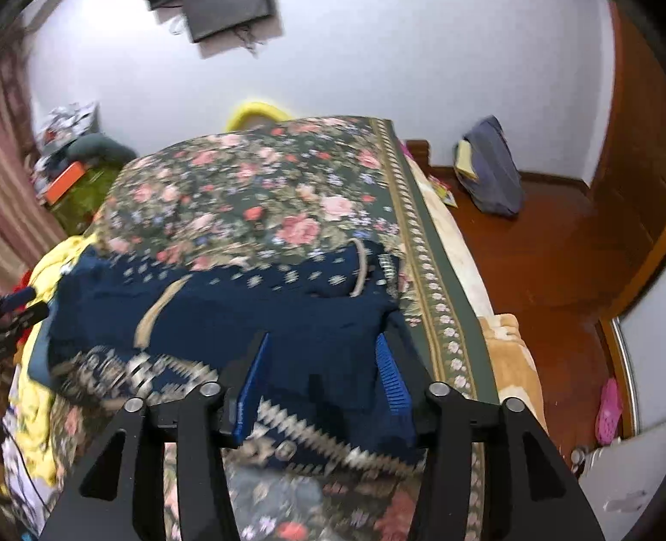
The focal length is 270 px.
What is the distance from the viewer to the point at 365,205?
42.5 centimetres

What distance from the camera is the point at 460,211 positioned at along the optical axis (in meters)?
1.13

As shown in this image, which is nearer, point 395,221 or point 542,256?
point 395,221

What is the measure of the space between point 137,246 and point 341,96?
1066 mm

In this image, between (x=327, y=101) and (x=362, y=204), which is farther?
(x=327, y=101)

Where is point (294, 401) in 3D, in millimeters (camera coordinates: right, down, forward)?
(-26, 90, 166)

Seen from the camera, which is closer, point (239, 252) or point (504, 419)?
point (504, 419)

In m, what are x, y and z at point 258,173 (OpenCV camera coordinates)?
(-0.135, -0.178, 0.448)

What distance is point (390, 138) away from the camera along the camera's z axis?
549 millimetres

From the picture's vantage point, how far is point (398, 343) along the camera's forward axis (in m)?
0.10

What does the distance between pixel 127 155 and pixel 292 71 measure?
1.11 meters

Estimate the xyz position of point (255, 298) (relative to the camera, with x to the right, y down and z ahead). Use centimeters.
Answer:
(-6.8, 2.5, 22.4)

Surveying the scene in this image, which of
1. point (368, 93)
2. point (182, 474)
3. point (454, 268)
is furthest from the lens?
point (368, 93)

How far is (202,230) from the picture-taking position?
409mm

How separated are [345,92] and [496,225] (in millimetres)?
928

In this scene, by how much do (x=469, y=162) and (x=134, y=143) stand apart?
187.0 cm

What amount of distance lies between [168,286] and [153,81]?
1416 millimetres

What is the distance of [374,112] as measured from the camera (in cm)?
110.2

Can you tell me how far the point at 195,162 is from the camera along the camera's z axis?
527 mm

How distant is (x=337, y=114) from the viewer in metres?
1.12

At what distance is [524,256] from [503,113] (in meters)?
0.75

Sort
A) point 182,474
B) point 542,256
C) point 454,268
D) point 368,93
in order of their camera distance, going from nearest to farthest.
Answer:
point 182,474
point 454,268
point 542,256
point 368,93

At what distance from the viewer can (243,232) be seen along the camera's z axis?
0.39 m
